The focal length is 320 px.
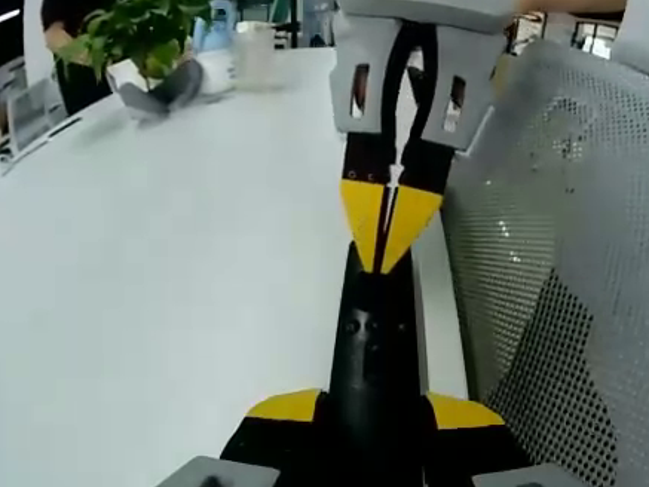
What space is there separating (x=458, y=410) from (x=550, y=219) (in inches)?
5.54

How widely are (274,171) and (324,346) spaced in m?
0.19

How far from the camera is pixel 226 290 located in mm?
182

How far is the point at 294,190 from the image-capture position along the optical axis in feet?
0.86

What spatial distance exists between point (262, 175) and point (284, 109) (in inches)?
8.82

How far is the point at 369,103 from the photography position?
0.13 m

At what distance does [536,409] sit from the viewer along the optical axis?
0.13 meters

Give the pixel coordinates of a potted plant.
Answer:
[147, 24]

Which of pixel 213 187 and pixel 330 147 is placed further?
pixel 330 147

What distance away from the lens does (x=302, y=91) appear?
553 mm

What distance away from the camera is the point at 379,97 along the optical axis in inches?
5.08

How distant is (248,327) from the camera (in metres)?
0.16

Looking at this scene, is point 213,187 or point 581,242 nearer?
point 581,242

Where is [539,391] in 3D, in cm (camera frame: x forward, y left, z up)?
(13.2, -11.7, -8.6)

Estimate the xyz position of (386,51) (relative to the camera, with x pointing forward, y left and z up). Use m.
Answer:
(0.121, -0.025, 0.087)

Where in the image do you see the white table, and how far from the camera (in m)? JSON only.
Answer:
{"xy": [140, 285], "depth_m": 0.186}

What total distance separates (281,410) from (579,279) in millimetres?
165

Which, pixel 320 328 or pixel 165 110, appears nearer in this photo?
pixel 320 328

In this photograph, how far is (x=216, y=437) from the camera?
0.11m

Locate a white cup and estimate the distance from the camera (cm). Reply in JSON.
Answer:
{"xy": [254, 52], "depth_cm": 49.8}

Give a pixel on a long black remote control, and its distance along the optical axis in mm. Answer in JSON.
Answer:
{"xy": [372, 337], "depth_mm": 133}
